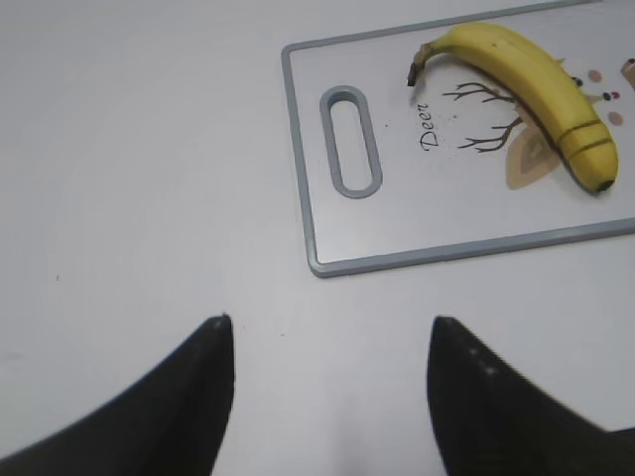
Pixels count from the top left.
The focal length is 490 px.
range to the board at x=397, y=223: 14 inches
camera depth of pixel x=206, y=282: 14 inches
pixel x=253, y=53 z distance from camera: 18 inches
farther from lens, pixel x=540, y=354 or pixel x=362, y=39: pixel x=362, y=39
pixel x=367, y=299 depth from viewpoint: 14 inches
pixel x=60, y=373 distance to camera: 14 inches
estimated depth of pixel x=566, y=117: 14 inches
